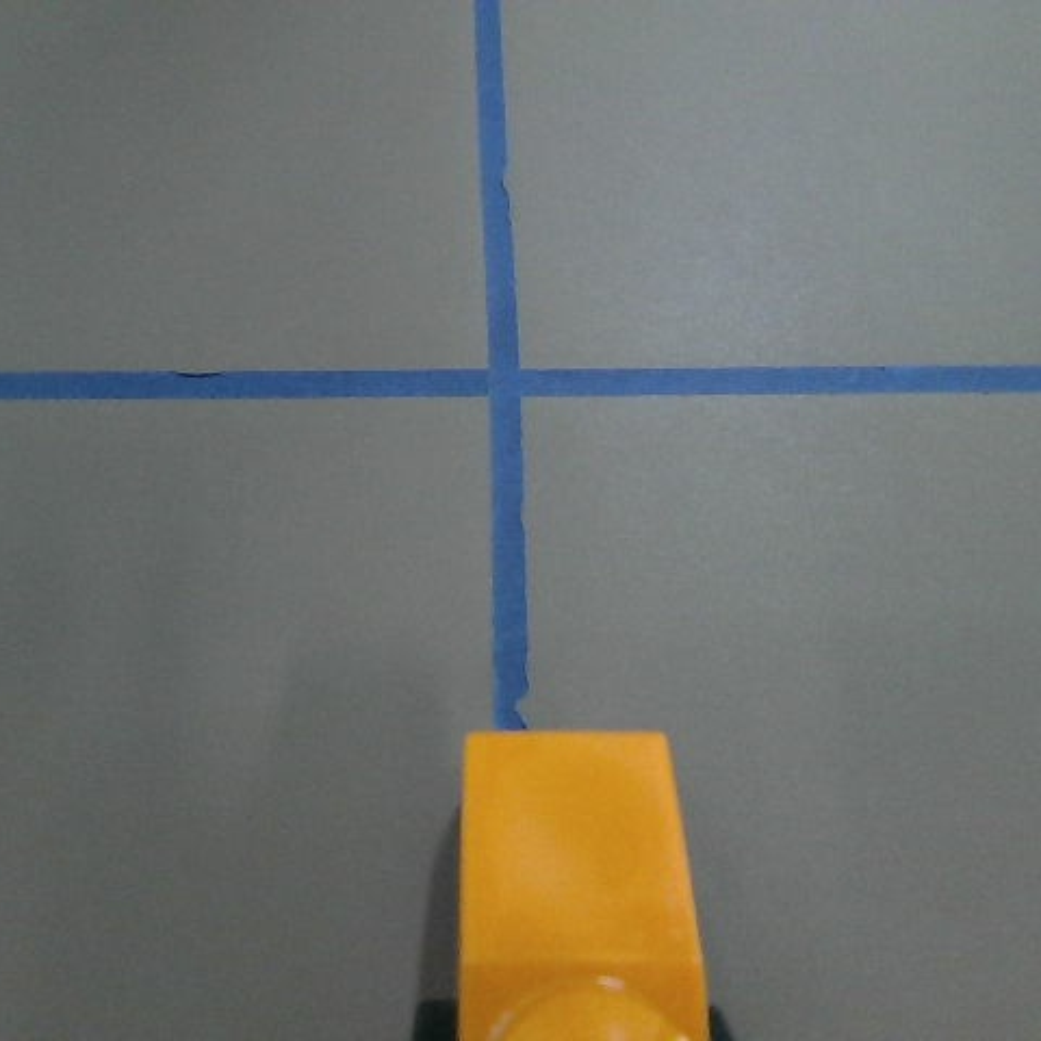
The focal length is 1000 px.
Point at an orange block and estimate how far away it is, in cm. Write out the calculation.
Pixel: (580, 916)
Opposite edges: (463, 885), (690, 885)
Apparent size = 690 − 463 = 227 px
Real size ≈ 3.8 cm
Distance from the camera = focal length × real size / apparent size = 1000 × 3.8 / 227 = 16.7 cm
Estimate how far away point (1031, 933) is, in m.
0.246
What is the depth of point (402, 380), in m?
0.313
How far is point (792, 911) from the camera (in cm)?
24.8
